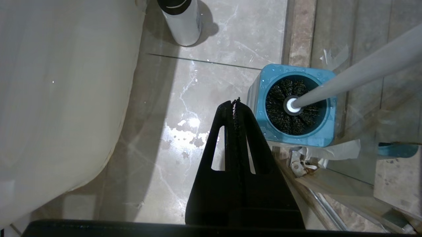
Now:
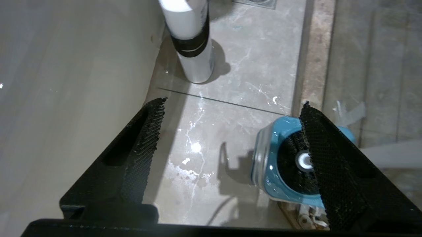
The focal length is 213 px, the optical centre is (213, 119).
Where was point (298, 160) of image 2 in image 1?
[286, 105]
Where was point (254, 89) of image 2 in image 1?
[243, 48]
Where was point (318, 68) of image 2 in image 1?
[306, 20]
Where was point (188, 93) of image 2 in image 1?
[178, 57]
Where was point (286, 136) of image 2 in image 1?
[273, 83]
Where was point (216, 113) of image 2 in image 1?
[208, 74]
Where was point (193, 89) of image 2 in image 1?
[183, 52]
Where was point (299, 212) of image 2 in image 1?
[291, 159]
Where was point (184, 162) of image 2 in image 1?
[180, 124]
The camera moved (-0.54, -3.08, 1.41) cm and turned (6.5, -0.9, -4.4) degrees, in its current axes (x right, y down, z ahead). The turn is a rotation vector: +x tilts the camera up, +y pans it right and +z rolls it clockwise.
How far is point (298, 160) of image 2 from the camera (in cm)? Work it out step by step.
In image 1: (286, 105)
Lens distortion: small
Without the rotation = (286, 105) rotated by (-6.5, 0.9, 4.4) degrees = (290, 135)
Shift in y = 135 - 160 = -25 px
Pixels from centre = 135 - 119 = 16 px
Depth = (focal length × move down - pixels from centre × move ahead) / shift = (213 × (-3.08) - 16 × 1.41) / (-25) = (-656.04 - 22.56) / (-25) = -678.6 / (-25) = 27.1 cm
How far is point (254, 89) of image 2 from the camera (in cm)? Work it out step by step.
In image 1: (243, 48)
Lens distortion: small
Without the rotation = (243, 48) rotated by (-6.5, 0.9, 4.4) degrees = (250, 76)
Shift in y = 76 - 89 = -13 px
Pixels from centre = 76 - 119 = -43 px
Depth = (focal length × move down - pixels from centre × move ahead) / shift = (213 × (-3.08) - (-43) × 1.41) / (-13) = (-656.04 - (-60.63)) / (-13) = -595.41 / (-13) = 45.8 cm
